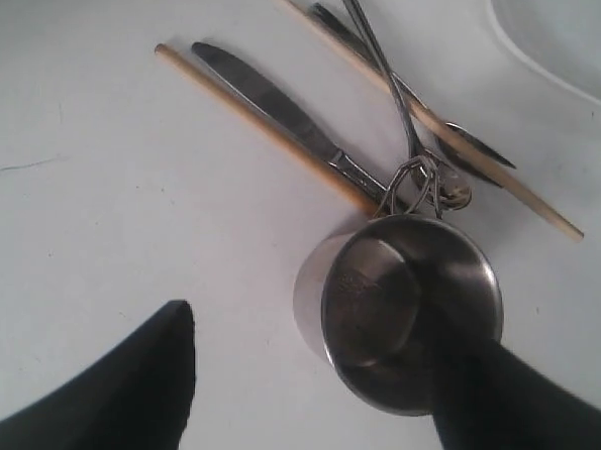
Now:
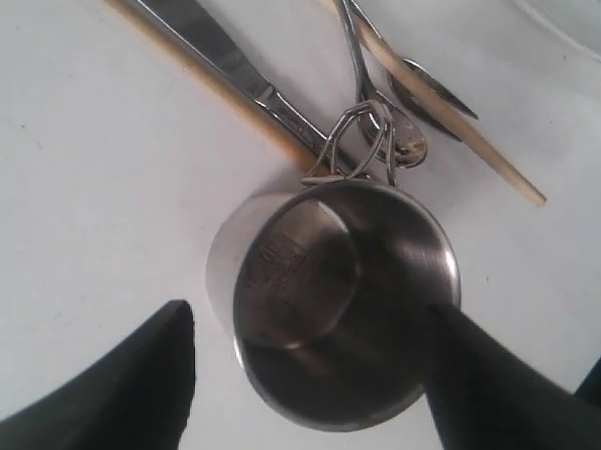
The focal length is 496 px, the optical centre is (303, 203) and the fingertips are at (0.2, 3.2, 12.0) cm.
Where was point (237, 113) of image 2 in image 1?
[313, 172]
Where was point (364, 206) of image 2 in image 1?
[418, 239]
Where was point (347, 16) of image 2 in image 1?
[398, 93]
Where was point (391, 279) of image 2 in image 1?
[445, 301]
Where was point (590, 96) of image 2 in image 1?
out of view
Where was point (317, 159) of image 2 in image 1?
[379, 206]
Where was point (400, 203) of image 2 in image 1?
[446, 233]
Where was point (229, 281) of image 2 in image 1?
[315, 297]
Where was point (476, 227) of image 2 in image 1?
[522, 262]
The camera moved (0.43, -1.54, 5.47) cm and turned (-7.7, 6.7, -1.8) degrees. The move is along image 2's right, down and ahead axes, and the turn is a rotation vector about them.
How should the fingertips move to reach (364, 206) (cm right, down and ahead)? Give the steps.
Match in image 1: (418, 239)
Lens distortion: small
Without the rotation = (418, 239) rotated by (7.7, -6.7, 1.8) degrees = (358, 175)
Disparity in y = 175 − 206 = -31 px
Pixels from centre = 175 − 203 = -28 px
Depth = (focal length × move down − pixels from centre × move ahead) ÷ disparity = (496 × (-1.54) − (-28) × 5.47) ÷ (-31) = (-763.84 − (-153.16)) ÷ (-31) = -610.68 ÷ (-31) = 19.7 cm
Right of the camera = (x − centre x) × depth ÷ focal length = (364 − 303) × 19.7 ÷ 496 = 2.4 cm
Down from the camera = (y − centre y) × depth ÷ focal length = (206 − 203) × 19.7 ÷ 496 = 0.1 cm
Offset = (right, down, depth) − fingertips = (2.4, 0.1, 19.7) − (0.2, 3.2, 12.0) = (2.2, -3.1, 7.7) cm
Between the fingers? no
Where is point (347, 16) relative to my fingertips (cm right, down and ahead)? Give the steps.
Match in image 1: (398, 93)
Lens distortion: small, but there's too little parallax to triangulate reliably
Estimated depth ≈ 23.6 cm
Right of the camera = (x − centre x) × depth ÷ focal length = (347 − 303) × 23.6 ÷ 496 = 2.1 cm
Down from the camera = (y − centre y) × depth ÷ focal length = (16 − 203) × 23.6 ÷ 496 = -8.9 cm
Offset = (right, down, depth) − fingertips = (2.1, -8.9, 23.6) − (0.2, 3.2, 12.0) = (1.9, -12.1, 11.6) cm
Between the fingers? no
